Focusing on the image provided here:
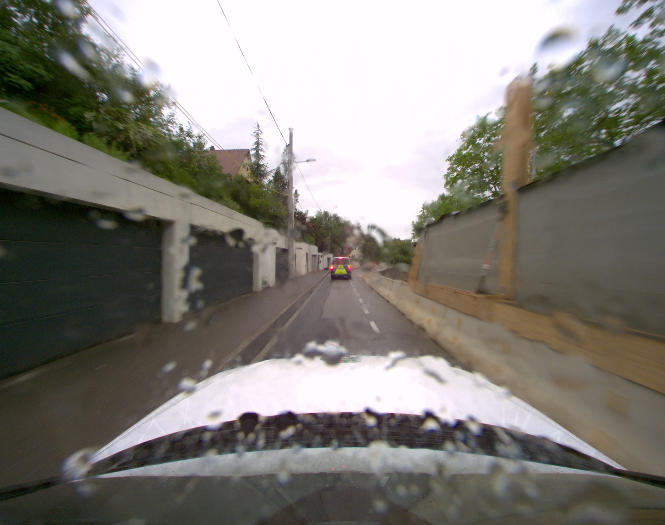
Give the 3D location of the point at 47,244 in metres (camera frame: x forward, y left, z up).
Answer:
(3.32, 3.87, 0.22)

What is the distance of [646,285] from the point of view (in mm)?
1987

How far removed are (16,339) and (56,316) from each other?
0.45 m

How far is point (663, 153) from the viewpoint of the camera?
1.91 metres

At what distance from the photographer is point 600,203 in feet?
7.79

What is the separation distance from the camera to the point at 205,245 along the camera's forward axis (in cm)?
725

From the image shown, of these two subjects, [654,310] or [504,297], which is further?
[504,297]

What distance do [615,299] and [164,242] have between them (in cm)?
717

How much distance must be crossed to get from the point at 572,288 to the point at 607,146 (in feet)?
4.48

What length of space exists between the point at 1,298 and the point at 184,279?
3.08 m

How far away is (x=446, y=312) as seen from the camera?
474cm

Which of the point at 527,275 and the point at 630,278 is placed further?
the point at 527,275

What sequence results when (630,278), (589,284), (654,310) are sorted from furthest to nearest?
(589,284) → (630,278) → (654,310)

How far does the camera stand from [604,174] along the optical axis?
7.67 feet

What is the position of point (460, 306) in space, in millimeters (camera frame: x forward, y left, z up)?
(4173, -2071, -756)

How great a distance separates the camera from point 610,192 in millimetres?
2293

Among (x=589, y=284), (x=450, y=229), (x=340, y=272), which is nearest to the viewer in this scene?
(x=589, y=284)

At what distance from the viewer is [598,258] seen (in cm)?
237

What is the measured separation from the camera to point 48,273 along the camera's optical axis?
334 cm

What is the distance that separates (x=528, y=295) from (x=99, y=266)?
6.43 m

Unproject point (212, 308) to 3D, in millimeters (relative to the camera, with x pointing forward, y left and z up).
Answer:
(7275, 3636, -1367)

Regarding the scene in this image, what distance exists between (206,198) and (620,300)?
7.78 meters
